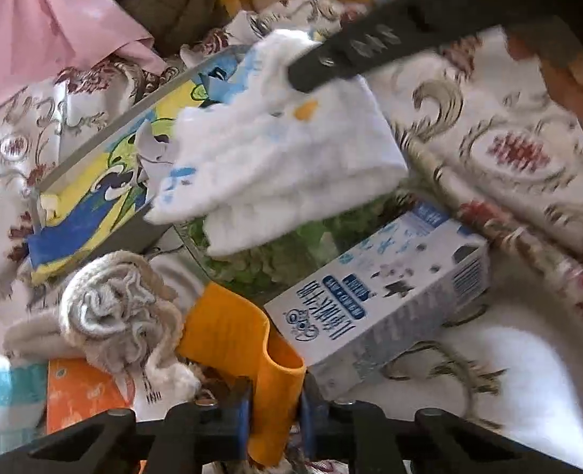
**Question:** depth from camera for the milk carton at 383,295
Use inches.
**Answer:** ~7.4 inches

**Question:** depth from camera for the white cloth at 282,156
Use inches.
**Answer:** ~7.1 inches

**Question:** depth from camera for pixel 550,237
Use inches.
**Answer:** ~7.5 inches

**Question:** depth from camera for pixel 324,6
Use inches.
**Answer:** ~17.5 inches

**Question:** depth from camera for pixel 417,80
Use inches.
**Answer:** ~12.1 inches

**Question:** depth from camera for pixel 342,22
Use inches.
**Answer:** ~15.8 inches

